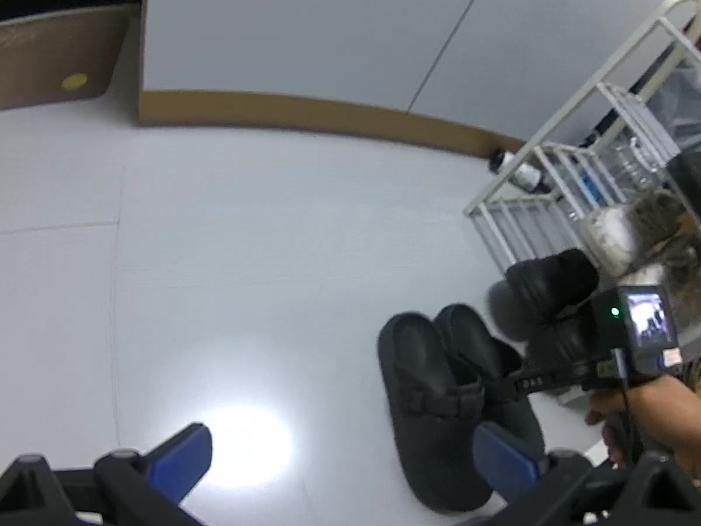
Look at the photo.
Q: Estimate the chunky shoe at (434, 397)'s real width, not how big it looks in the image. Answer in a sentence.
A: That'd be about 124 mm.
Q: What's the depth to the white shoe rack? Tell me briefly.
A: Looks like 859 mm.
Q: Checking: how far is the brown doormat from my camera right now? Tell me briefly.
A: 661 mm from the camera.
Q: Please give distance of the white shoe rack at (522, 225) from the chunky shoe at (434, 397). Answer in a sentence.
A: The distance is about 527 mm.
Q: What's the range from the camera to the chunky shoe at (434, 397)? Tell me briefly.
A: Somewhere near 529 mm.
